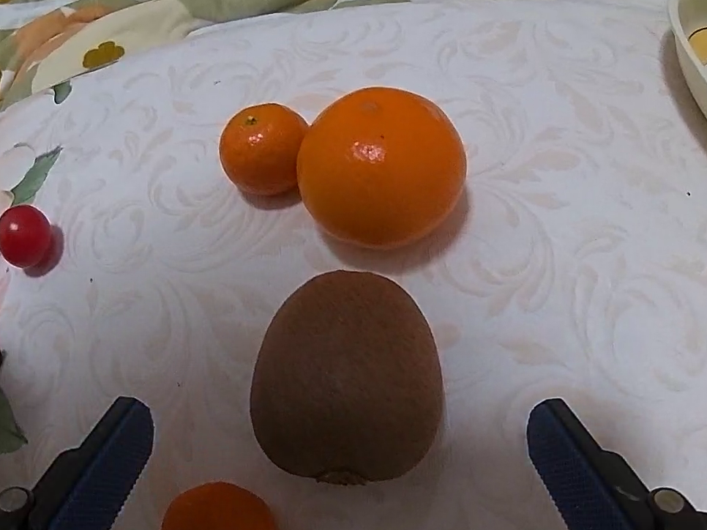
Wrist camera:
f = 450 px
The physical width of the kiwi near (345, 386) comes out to 5 cm.
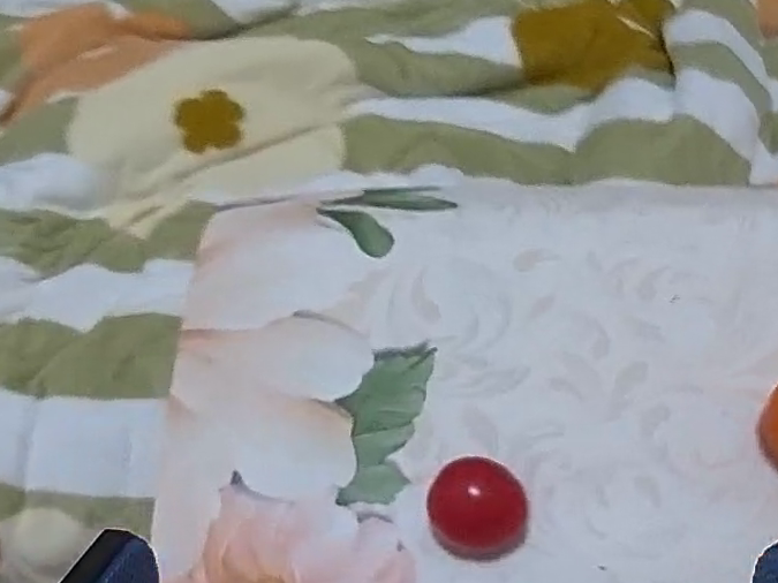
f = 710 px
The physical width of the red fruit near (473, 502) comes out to 3 cm.
